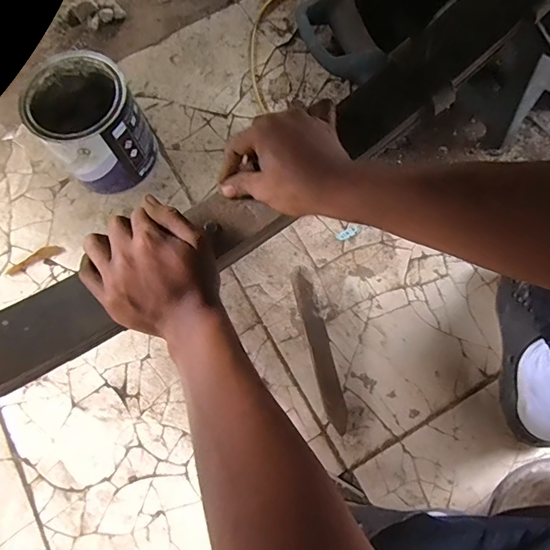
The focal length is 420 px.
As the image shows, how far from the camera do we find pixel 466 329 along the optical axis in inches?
24.64

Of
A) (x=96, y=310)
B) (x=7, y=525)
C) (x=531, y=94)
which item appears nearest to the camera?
(x=96, y=310)

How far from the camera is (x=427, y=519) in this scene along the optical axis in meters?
0.310

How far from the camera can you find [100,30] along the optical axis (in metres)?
0.768

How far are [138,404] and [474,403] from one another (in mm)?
480

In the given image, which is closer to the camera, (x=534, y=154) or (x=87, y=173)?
(x=87, y=173)

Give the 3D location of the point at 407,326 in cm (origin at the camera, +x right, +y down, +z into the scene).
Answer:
(19.8, 7.7, 63.0)

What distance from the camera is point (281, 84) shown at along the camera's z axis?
0.747 meters

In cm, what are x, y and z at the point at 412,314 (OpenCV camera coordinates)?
(20.8, 6.0, 63.8)

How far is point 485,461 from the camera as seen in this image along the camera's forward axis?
56.7cm

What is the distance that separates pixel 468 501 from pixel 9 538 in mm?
607

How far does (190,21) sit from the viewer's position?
773 mm

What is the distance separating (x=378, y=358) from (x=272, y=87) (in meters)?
0.495

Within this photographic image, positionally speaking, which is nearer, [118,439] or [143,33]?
[118,439]

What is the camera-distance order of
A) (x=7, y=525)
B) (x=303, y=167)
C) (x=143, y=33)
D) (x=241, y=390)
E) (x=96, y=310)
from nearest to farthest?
(x=241, y=390) < (x=303, y=167) < (x=96, y=310) < (x=7, y=525) < (x=143, y=33)

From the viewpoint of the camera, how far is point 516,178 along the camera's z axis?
0.922 feet

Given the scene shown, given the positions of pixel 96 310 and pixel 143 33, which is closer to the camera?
pixel 96 310

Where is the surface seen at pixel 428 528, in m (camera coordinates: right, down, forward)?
(0.111, 0.183, 0.305)

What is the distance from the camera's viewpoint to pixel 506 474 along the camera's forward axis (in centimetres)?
55.9

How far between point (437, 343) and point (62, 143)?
0.590m

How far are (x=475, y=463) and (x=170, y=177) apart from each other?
0.624 metres

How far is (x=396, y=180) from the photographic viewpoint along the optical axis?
31.9cm

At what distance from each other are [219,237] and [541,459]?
51.9cm
